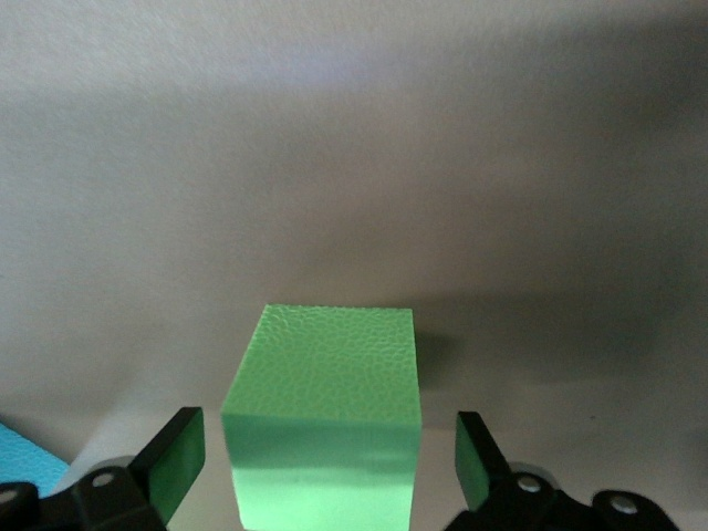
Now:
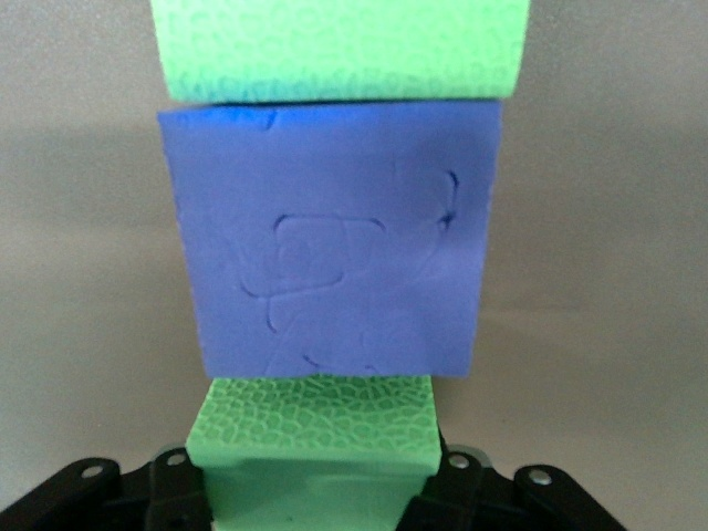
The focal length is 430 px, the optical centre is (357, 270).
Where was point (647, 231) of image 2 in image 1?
out of view
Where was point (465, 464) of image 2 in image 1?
on the gripper
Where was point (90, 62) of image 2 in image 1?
out of view
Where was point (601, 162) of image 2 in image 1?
out of view
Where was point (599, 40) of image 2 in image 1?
out of view
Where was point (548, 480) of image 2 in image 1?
on the gripper
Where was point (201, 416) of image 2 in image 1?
moved
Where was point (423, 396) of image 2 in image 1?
moved
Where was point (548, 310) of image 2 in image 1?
out of view
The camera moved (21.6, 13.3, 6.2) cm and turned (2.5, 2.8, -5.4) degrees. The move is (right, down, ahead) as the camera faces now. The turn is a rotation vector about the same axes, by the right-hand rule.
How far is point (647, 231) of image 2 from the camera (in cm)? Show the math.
Same point in image 1: out of view, so can't triangulate
Depth ≈ 13.7 cm
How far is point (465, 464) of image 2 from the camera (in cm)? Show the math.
Same point in image 1: it moves with the camera, so can't triangulate
Depth ≈ 11.2 cm
